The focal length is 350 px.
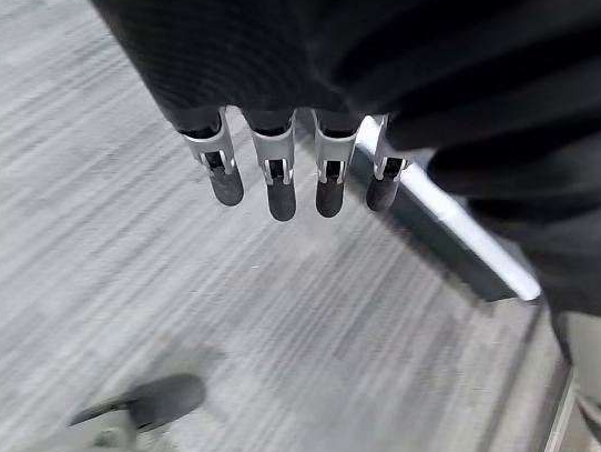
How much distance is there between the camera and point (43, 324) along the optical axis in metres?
0.465

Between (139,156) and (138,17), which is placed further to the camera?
(139,156)

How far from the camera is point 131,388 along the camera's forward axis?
472mm

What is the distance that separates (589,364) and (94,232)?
0.581 meters

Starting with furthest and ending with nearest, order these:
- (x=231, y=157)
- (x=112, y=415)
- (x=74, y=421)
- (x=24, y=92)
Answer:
(x=24, y=92)
(x=74, y=421)
(x=112, y=415)
(x=231, y=157)

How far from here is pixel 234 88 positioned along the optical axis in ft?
0.266

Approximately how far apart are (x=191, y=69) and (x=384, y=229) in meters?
0.646

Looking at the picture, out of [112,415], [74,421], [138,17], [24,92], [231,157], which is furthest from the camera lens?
[24,92]

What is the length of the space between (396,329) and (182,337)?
0.375 m

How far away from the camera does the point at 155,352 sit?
495 millimetres

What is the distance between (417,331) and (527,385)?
279 millimetres

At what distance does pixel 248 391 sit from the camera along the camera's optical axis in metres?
0.515

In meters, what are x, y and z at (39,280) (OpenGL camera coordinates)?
(-0.360, -0.076, -0.480)

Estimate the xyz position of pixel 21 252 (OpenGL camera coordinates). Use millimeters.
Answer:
(-385, -38, -484)

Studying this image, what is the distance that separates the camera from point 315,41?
0.063m

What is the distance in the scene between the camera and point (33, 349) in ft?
1.485

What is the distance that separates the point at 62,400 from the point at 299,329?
1.121 ft

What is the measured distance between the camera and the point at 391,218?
0.706 meters

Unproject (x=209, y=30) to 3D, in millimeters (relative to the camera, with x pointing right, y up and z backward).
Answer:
(-17, 35, -67)

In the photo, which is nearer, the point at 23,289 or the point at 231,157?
the point at 231,157

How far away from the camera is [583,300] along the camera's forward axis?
0.249 feet

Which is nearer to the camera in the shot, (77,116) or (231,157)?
(231,157)

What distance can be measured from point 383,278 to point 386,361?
0.152m
